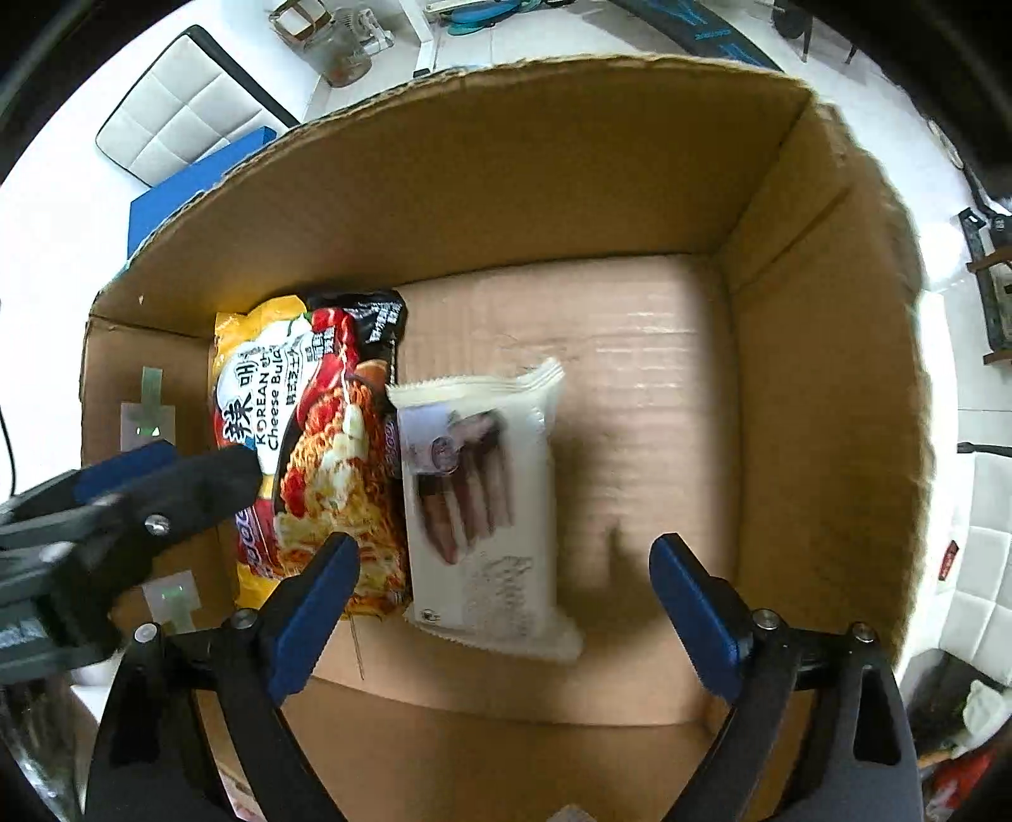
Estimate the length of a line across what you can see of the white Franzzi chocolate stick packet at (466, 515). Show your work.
Real size: about 5.8 cm
Edge pixels: (406, 520), (554, 510)
Size in the image = sqrt((554 - 406)^2 + (520 - 510)^2) = 148 px
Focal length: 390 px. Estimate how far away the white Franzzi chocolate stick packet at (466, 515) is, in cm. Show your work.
Distance = focal length * real size / size in the image = 390 * 5.8 / 148 = 15.3 cm
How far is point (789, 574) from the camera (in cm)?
8.9
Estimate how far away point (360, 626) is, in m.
0.19
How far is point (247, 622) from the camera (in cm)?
6.2
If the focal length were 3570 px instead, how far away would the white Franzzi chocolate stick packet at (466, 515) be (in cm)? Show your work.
Distance = focal length * real size / size in the image = 3570 * 5.8 / 148 = 139.9 cm
